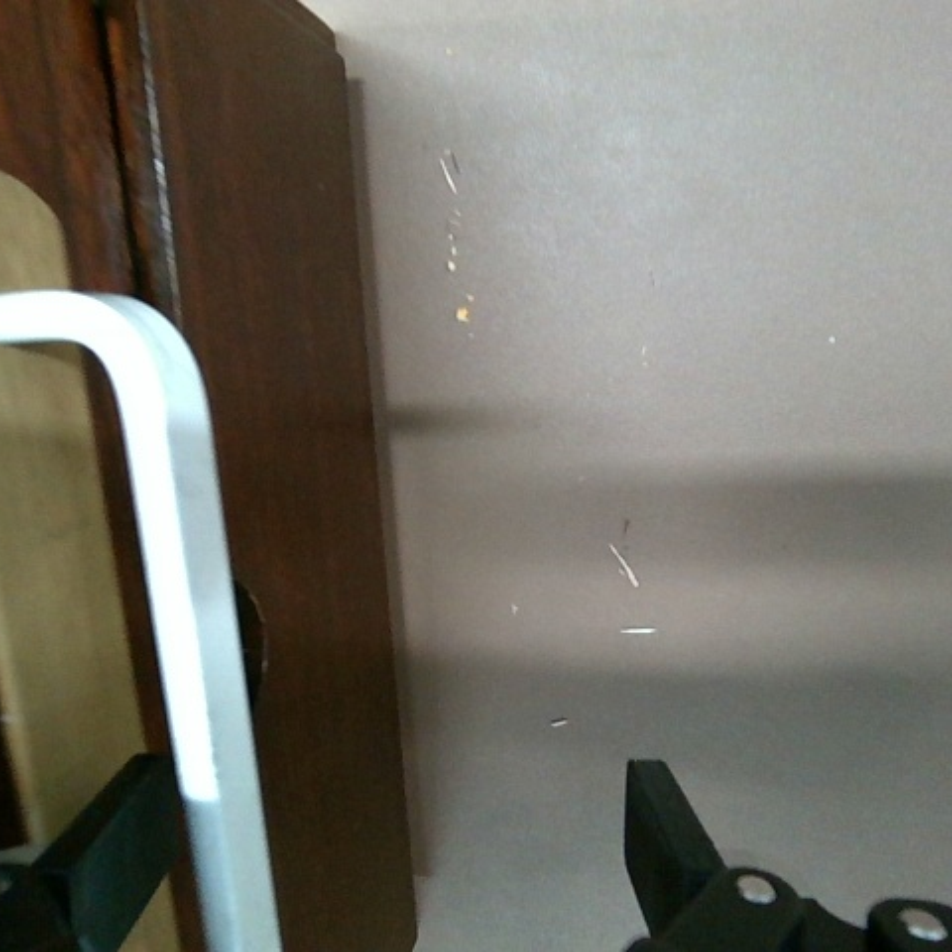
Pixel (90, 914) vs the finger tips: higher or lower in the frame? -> Lower
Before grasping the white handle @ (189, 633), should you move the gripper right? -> Nope
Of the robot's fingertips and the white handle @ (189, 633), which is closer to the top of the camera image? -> The white handle @ (189, 633)
